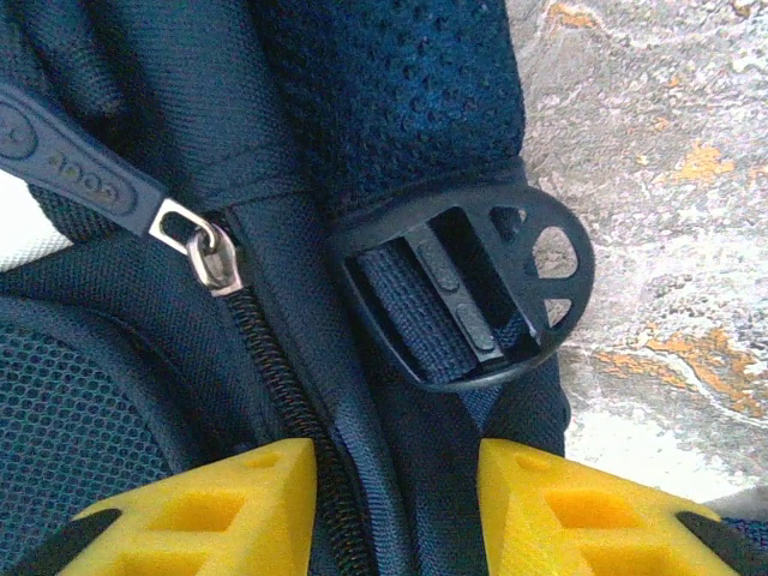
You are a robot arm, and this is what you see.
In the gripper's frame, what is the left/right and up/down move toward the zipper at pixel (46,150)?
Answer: Left by 60 mm, then up by 58 mm
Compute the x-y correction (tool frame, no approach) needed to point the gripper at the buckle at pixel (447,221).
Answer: Right by 9 mm, then up by 48 mm
